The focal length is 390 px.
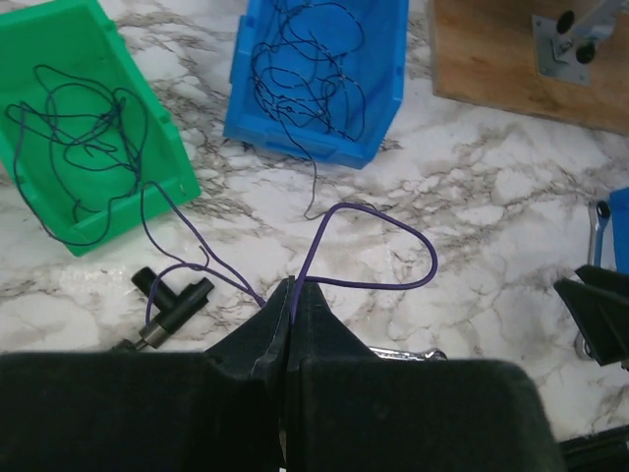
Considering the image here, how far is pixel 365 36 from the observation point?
45.7 cm

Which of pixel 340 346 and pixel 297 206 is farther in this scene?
pixel 297 206

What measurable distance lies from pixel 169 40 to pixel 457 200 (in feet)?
1.256

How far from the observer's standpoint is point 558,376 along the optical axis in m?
0.492

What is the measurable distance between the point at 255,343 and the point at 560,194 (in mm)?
595

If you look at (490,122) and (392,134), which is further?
(490,122)

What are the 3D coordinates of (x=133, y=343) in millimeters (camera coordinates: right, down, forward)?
(-166, 93, 344)

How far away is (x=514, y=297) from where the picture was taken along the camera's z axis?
491mm

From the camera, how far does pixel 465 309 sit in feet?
1.526

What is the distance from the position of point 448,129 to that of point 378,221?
0.557 ft

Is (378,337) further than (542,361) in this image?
No

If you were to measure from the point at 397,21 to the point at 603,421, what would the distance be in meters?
0.557

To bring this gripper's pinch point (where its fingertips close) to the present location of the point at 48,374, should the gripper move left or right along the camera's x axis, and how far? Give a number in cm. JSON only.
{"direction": "left", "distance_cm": 1.7}

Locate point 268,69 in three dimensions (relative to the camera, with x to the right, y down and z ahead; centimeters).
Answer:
(-5.4, -19.0, 42.6)

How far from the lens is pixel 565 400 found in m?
0.488

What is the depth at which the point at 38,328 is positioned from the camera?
32.9 centimetres

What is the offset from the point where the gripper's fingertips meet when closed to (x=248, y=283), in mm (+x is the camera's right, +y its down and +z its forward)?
(-64, 25, 242)

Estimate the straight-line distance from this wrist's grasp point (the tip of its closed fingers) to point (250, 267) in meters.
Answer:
0.253

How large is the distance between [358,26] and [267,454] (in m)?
0.518

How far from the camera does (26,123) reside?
1.139 ft

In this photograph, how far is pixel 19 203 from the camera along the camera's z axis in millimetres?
341

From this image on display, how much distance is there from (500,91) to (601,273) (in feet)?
0.899

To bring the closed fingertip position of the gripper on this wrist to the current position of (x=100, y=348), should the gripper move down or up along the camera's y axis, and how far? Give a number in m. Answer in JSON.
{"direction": "down", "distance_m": 0.078}

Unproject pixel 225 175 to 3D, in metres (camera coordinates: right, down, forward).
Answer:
(-0.096, -0.068, 0.403)

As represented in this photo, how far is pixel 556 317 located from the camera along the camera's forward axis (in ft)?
1.664

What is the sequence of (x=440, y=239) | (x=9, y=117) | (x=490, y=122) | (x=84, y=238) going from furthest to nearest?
(x=490, y=122) → (x=440, y=239) → (x=9, y=117) → (x=84, y=238)

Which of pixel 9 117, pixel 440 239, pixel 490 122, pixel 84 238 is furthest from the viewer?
pixel 490 122
